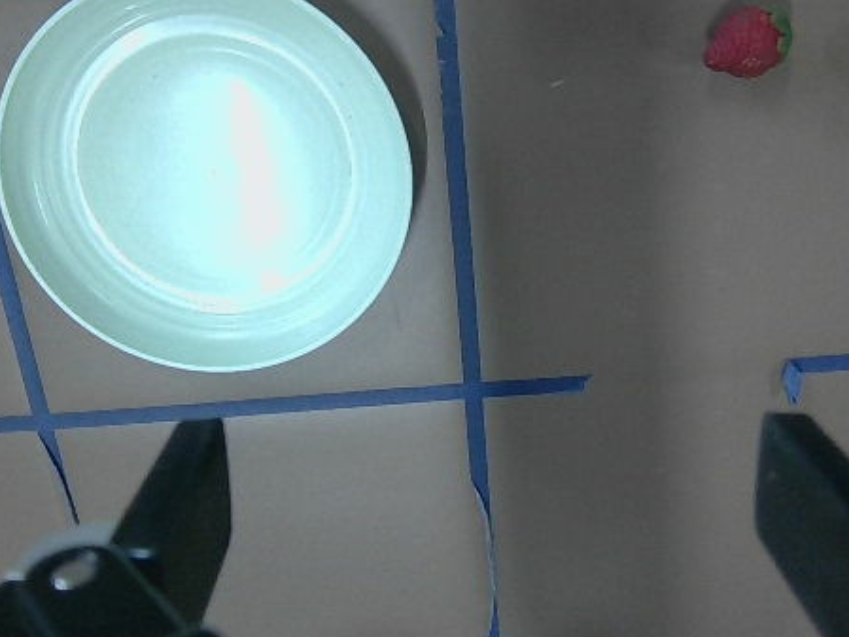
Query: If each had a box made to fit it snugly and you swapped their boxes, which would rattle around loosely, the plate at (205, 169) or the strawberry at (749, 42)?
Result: the strawberry
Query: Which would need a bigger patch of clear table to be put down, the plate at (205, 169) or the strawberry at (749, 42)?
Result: the plate
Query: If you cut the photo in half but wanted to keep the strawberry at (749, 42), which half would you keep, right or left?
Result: right
